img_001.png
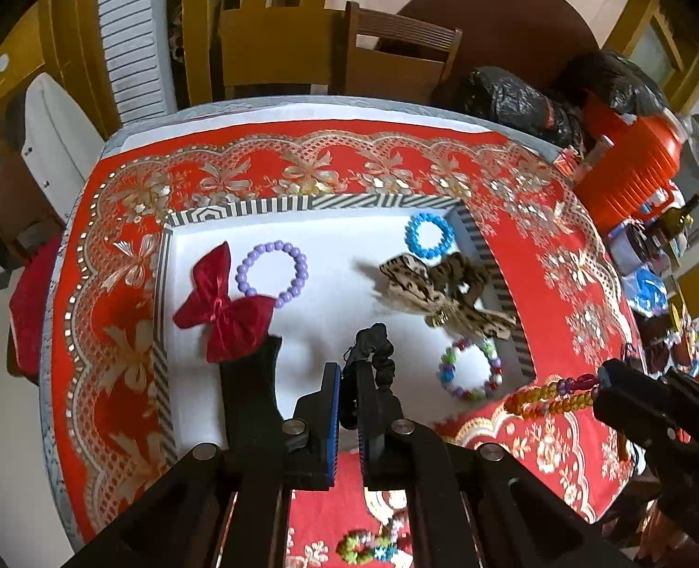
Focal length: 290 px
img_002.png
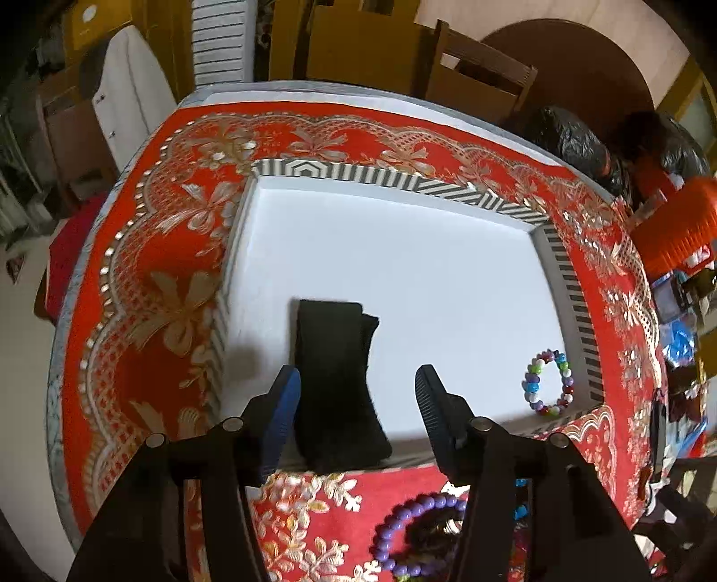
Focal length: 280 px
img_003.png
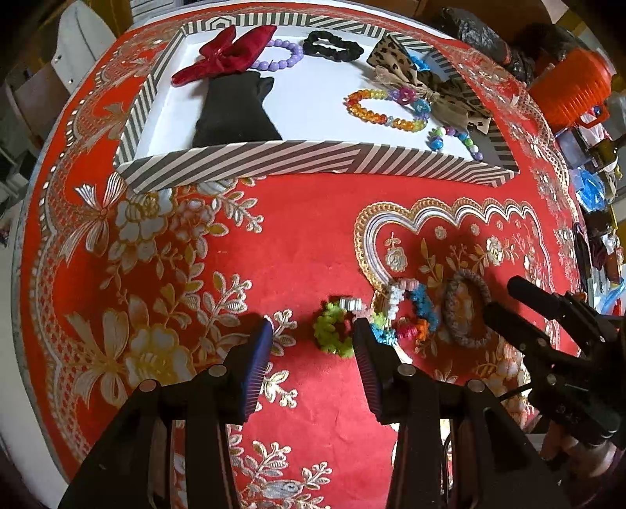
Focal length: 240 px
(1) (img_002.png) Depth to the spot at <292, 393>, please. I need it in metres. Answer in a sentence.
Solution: The spot at <292, 393> is at a depth of 0.103 m.
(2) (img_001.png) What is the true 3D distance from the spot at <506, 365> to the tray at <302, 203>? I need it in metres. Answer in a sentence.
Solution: A string stretched from the spot at <506, 365> to the tray at <302, 203> would measure 0.267 m.
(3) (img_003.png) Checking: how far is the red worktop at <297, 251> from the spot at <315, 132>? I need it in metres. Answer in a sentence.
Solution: Measured in 3D, the distance from the red worktop at <297, 251> to the spot at <315, 132> is 0.092 m.
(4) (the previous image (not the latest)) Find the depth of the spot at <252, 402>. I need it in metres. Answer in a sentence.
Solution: From the lens, the spot at <252, 402> is about 0.087 m away.
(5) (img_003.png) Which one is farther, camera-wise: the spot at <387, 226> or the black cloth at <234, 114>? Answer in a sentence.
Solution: Of the spot at <387, 226> and the black cloth at <234, 114>, the more remote from the camera is the spot at <387, 226>.
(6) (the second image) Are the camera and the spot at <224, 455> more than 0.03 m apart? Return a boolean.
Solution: True
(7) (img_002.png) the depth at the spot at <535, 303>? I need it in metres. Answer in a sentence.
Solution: Relative to the camera, the spot at <535, 303> sits at a depth of 0.246 m.
